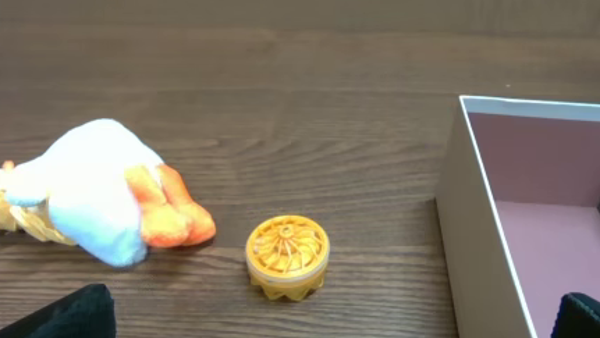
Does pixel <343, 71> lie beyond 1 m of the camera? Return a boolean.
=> False
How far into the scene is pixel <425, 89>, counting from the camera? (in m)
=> Around 0.474 m.
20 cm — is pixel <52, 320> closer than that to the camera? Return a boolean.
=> True
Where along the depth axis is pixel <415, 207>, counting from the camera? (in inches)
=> I'd say 13.3 in.
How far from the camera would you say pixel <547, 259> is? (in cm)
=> Around 29.6 cm.
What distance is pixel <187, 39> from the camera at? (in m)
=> Estimated at 0.570 m.
